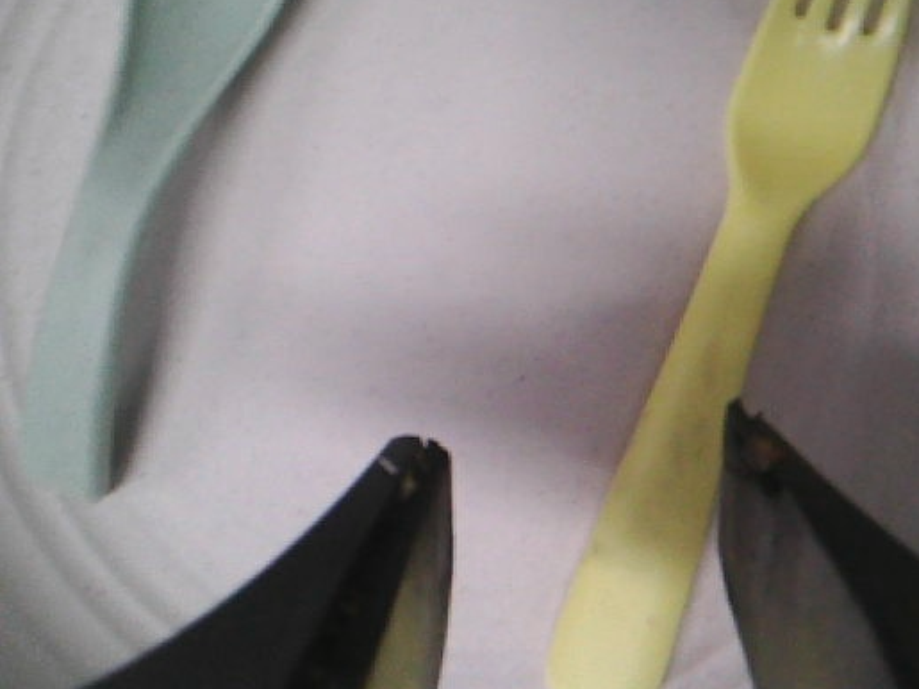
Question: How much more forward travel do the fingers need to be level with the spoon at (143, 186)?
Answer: 63mm

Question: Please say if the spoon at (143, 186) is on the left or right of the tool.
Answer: left

